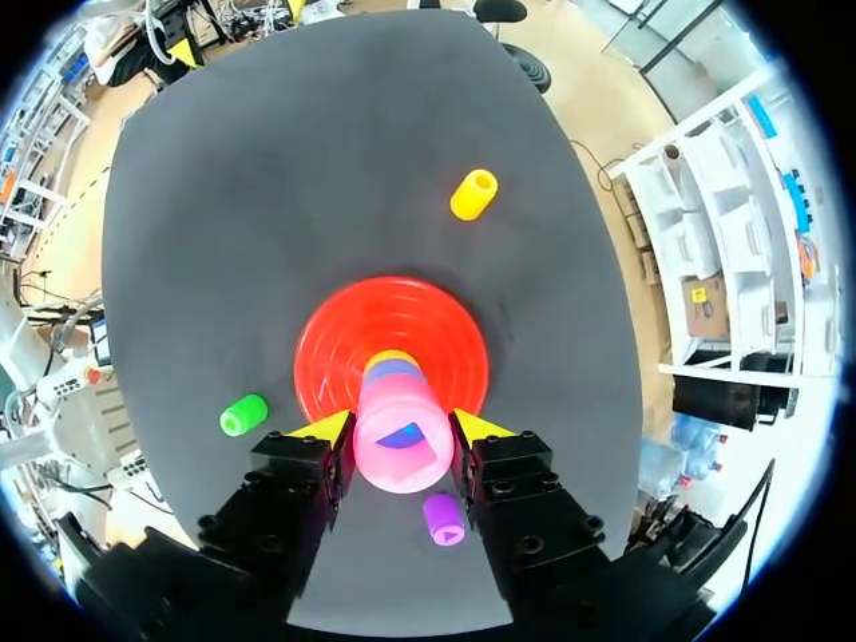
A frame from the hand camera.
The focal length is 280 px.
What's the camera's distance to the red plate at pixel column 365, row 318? Roughly 22.6 cm from the viewpoint.
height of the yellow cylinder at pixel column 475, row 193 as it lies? Its top is 5.1 cm up.
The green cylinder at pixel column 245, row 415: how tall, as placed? It's 5.4 cm tall.
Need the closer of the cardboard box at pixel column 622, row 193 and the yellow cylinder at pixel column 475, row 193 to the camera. The yellow cylinder is in front.
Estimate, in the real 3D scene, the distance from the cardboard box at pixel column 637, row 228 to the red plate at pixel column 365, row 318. It's about 150.4 cm.
